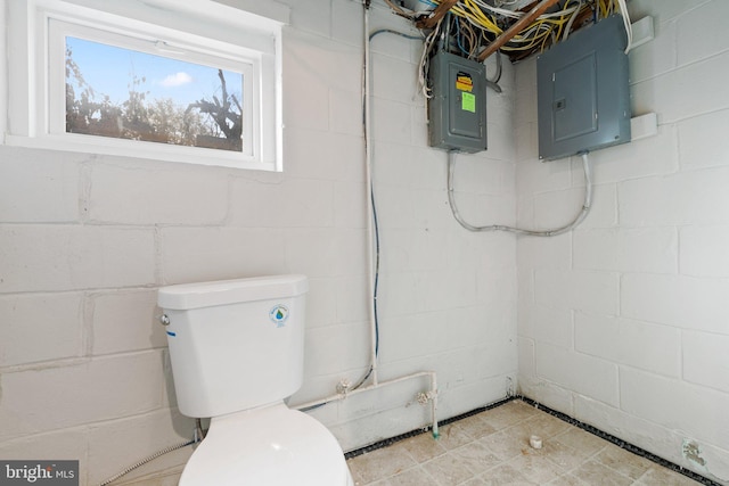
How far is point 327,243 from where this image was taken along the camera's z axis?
135 centimetres

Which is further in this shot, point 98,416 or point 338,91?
point 338,91

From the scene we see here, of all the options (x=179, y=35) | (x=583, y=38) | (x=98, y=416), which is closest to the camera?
(x=98, y=416)

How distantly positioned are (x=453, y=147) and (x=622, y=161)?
72 centimetres

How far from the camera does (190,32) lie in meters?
1.18

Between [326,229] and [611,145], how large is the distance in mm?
1286

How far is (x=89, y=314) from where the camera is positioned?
3.28ft

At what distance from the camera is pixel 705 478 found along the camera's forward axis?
1191mm

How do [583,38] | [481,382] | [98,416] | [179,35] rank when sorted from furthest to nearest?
[481,382]
[583,38]
[179,35]
[98,416]

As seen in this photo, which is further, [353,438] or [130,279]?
[353,438]

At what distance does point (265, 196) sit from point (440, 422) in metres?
1.36

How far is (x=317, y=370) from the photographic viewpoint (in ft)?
4.34

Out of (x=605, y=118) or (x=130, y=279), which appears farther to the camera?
(x=605, y=118)

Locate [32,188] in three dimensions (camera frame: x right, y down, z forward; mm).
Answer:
(-971, -160, 944)

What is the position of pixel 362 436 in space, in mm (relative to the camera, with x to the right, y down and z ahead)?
(-7, 847, 1413)

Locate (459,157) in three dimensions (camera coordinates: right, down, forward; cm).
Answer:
(50, -44, 168)

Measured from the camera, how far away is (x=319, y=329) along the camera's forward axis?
4.36 feet

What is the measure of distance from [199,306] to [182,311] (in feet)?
0.16

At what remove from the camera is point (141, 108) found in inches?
45.9

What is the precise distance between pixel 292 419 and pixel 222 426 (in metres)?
0.19

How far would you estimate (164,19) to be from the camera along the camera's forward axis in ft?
3.75

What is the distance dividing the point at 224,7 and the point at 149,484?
167cm

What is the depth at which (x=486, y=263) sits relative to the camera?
177 cm
